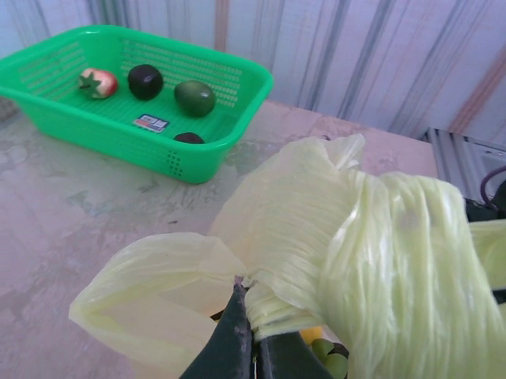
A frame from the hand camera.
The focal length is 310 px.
Query: Can you tell me if the dark fruit located at x=145, y=78 is narrow enough for a gripper that opens to 1 inch?
Result: No
Query: Using the wrist camera's axes, express the position of the dark fruit located at x=145, y=78 relative to the red fruit located at x=99, y=83 as left/right, up/down and forward/back distances. (Unit: inches)
Result: 3 inches to the right, 0 inches up, 0 inches forward
Query: Toward which side of the frame must the basket located at x=39, y=75 be moved to get to the dark fruit located at x=145, y=78? Say left or right.
Result: Right
